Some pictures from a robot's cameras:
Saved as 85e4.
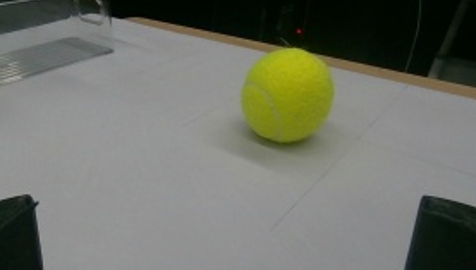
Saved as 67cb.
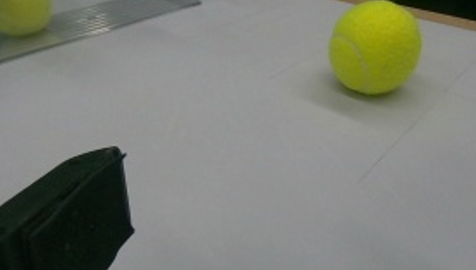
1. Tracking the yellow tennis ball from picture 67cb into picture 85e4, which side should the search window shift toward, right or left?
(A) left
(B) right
A
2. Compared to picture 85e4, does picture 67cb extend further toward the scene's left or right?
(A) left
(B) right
A
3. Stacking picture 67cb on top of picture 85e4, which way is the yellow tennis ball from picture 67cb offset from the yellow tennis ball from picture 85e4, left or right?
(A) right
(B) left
A
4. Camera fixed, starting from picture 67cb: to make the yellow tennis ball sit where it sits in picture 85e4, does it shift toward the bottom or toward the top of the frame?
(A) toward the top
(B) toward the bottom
B
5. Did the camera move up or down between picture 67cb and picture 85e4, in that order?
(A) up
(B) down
A
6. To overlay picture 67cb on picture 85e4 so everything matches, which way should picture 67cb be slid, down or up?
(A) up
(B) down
B
